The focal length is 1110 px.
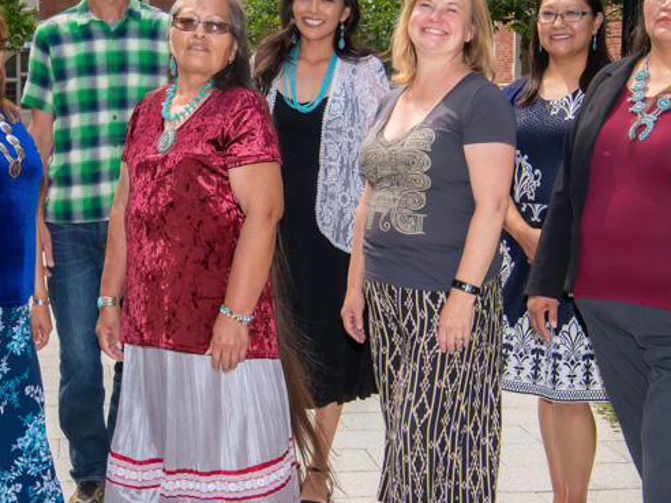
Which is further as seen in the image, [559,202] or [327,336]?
[327,336]

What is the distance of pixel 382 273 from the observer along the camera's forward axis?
397 cm

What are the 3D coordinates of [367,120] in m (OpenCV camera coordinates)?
(0.13, -0.56, 4.79)

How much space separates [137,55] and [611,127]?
2221mm

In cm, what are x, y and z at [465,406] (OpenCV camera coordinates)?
(44, 53, 394)

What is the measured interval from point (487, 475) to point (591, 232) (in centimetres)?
92

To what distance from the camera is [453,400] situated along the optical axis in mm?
3932

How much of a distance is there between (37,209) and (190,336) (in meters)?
0.81

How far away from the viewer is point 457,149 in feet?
12.4

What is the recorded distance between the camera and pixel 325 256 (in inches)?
195

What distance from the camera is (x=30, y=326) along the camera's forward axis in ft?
13.6

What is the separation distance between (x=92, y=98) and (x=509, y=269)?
1.98m

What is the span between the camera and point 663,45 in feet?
12.2

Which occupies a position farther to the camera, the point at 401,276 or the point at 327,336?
the point at 327,336

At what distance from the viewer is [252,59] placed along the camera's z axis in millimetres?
4978

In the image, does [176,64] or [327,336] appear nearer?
[176,64]

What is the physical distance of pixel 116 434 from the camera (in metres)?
4.06

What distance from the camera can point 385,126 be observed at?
4.07m

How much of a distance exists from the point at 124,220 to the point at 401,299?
1066 mm

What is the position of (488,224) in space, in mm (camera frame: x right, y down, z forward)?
(496, -90, 3750)

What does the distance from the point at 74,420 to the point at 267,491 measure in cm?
158
